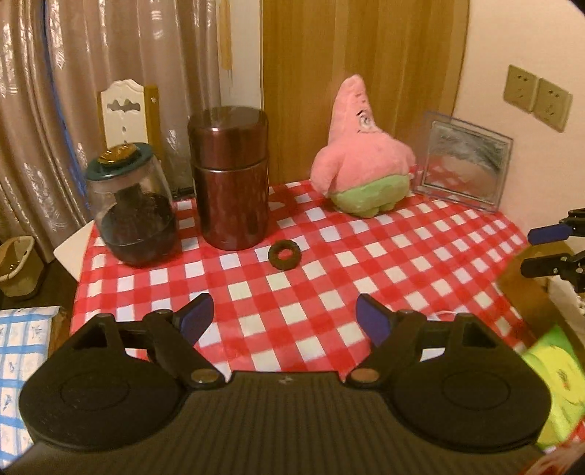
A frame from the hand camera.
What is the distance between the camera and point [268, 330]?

307 millimeters

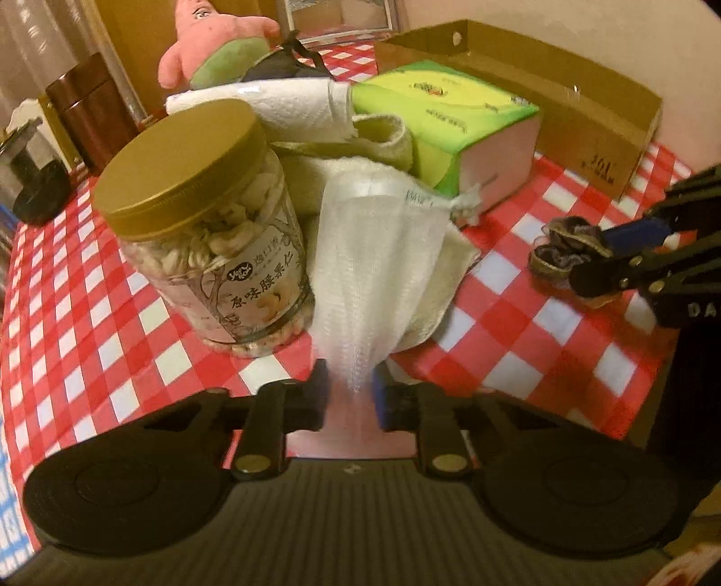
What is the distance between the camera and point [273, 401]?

88 millimeters

